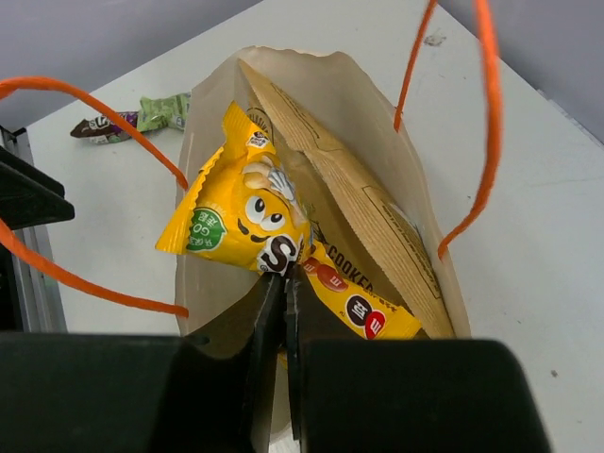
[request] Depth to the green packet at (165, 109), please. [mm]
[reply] 572 mm
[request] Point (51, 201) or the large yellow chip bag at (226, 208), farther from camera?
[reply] point (51, 201)
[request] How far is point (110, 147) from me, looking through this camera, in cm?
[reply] 58.9 cm
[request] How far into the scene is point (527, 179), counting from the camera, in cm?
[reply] 44.6 cm
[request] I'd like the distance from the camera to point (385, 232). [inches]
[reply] 7.3 in
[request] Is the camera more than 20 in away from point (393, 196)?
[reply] no
